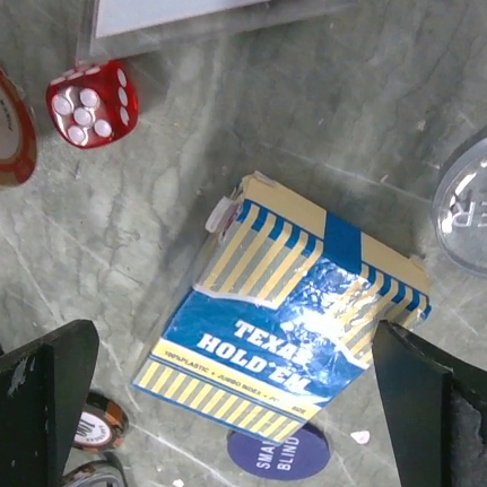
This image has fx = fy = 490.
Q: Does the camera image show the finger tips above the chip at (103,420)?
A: Yep.
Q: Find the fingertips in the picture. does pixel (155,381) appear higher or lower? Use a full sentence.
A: Pixel (155,381) is lower in the picture.
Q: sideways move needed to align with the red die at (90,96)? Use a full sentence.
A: Measured left/right from the fingertips, the red die at (90,96) sits 3.4 cm left.
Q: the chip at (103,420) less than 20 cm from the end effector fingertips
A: yep
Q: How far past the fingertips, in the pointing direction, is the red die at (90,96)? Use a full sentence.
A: The gripper's remaining advance to be level with the red die at (90,96) is 2.7 cm.
